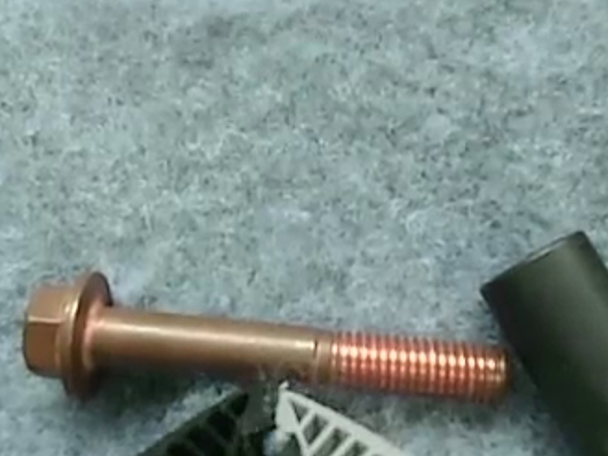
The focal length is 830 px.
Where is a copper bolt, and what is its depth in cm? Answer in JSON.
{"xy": [258, 347], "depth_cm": 12.9}
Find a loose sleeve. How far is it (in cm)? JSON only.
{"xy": [590, 354], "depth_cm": 12.0}
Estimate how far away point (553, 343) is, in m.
0.12
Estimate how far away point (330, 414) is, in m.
0.12
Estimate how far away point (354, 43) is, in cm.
14.2
